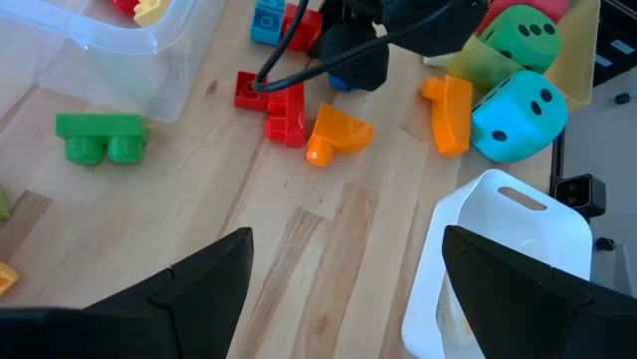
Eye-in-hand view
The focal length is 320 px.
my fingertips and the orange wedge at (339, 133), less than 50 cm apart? yes
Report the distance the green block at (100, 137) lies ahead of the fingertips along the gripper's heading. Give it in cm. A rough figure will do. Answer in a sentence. Only counting the approach direction, the green block at (100, 137) is forward of the fingertip plane by 18 cm.
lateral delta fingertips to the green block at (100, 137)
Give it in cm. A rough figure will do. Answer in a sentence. The left-right offset of the green block at (100, 137) with respect to the end effector is 20 cm to the left.
